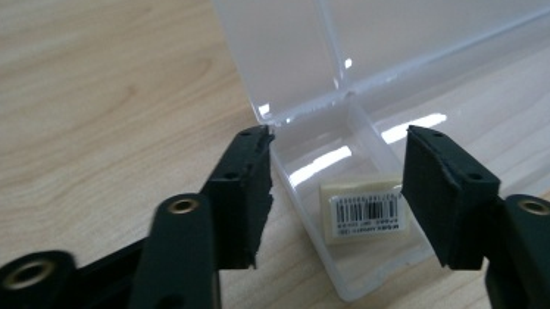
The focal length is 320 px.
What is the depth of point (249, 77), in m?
0.129
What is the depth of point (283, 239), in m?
0.128
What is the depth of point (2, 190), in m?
0.139
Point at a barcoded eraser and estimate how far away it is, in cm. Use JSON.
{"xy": [365, 208], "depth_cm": 12.2}
